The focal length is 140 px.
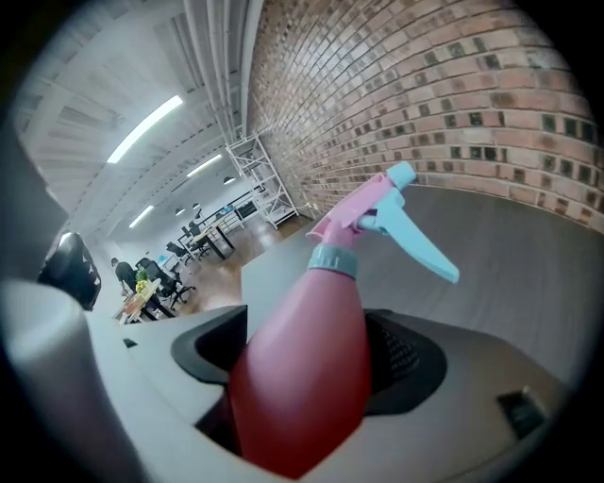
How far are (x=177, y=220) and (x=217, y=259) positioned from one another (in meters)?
2.70

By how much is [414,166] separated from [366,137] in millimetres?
321

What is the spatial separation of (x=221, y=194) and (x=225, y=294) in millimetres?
3720

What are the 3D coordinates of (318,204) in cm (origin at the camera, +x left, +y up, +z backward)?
(-21.9, 44.8, -187.3)

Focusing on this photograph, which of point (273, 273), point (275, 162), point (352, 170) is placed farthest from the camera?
point (275, 162)

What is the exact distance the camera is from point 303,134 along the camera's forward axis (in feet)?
3.87

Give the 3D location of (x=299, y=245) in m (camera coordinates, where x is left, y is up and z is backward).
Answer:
(0.010, -0.032, -0.542)

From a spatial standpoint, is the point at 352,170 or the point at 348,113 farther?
the point at 352,170

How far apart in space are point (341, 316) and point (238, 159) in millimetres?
3183

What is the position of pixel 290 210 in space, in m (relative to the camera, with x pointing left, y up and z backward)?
(0.265, 0.587, -3.079)

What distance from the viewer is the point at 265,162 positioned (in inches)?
103.16

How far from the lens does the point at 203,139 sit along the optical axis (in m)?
2.75

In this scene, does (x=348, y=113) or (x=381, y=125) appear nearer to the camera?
(x=381, y=125)

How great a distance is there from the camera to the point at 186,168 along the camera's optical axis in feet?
11.64

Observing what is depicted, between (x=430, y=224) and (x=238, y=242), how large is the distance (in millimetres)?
3798

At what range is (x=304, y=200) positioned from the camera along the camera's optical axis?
229.8 centimetres

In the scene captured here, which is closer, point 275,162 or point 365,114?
point 365,114

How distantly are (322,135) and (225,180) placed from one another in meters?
4.24

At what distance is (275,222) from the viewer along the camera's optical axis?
3.04 metres

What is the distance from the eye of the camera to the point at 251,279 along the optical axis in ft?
1.61

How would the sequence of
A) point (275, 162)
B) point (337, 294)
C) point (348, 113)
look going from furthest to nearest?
point (275, 162) > point (348, 113) > point (337, 294)

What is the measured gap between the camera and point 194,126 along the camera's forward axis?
89.50 inches

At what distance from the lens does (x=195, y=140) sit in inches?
104.96
